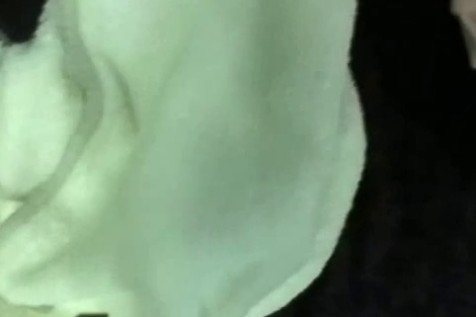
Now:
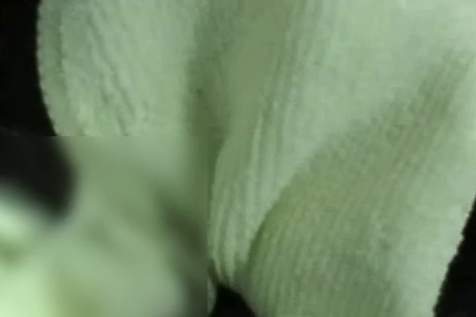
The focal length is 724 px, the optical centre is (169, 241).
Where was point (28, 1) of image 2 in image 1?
out of view
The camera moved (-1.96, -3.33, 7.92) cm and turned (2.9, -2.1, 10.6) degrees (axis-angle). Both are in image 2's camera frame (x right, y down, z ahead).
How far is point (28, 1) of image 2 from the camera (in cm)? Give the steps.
Match in image 1: out of view, so can't triangulate
Estimated depth ≈ 16.8 cm
